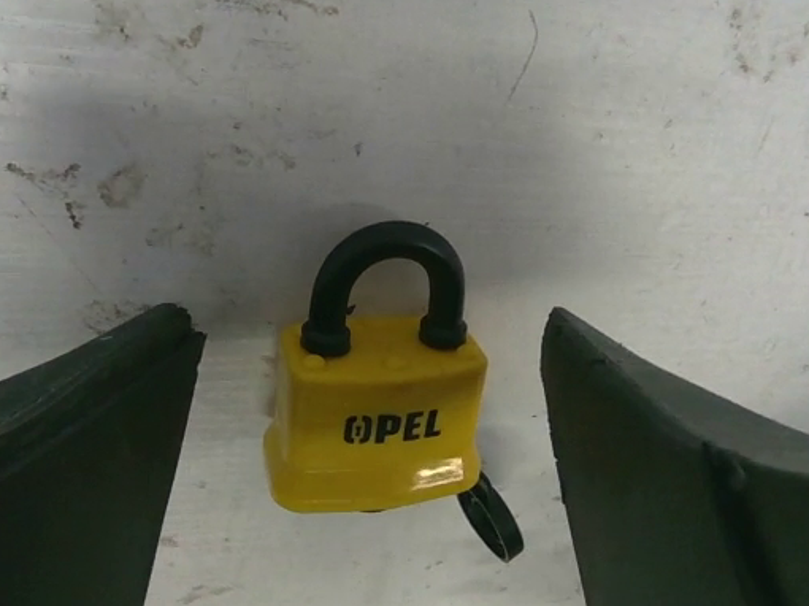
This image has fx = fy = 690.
Determine the axial distance between the fingertips and the black shackle.
=> about 8mm
Are the gripper and the black shackle aligned to within 30mm? Write 1 for yes and 0 for no.
=> 1
What's the left-right separation from the fingertips to the yellow OPEL padlock?
=> right by 5mm
